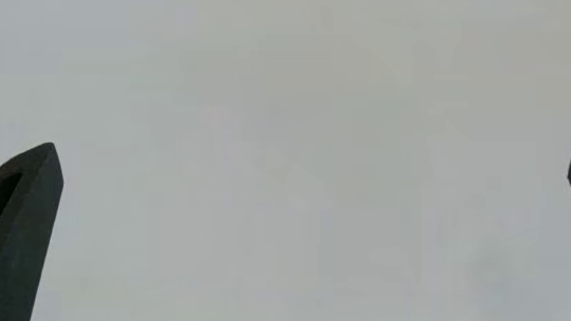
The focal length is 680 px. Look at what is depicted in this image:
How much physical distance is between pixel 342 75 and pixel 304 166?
74 millimetres

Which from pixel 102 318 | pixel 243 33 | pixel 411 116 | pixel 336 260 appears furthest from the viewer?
pixel 243 33

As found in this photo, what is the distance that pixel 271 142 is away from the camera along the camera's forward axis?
1.255 feet

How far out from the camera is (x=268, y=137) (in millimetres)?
385

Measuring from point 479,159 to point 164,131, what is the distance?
0.177m

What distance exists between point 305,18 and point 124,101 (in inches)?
5.17

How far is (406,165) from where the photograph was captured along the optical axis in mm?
377

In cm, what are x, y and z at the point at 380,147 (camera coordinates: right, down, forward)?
(5.3, -0.7, 38.4)

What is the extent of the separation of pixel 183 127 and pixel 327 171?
85 mm

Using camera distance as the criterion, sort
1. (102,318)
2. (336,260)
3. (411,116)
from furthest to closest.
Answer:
(411,116)
(336,260)
(102,318)

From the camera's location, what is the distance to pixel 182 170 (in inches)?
14.49

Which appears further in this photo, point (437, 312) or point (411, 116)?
point (411, 116)

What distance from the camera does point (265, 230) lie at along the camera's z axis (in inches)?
13.64

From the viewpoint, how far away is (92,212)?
1.142 ft

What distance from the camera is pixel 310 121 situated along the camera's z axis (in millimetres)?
393

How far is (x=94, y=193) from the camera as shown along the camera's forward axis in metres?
0.356

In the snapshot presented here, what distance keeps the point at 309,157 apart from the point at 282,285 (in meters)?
0.080

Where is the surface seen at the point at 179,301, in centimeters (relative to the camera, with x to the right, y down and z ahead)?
(-5.1, 6.7, 32.1)

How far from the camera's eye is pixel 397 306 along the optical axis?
12.75 inches

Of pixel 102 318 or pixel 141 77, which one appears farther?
pixel 141 77

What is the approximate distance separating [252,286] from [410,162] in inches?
4.57

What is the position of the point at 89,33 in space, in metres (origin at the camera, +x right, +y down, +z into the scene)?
(-0.123, -0.079, 0.429)
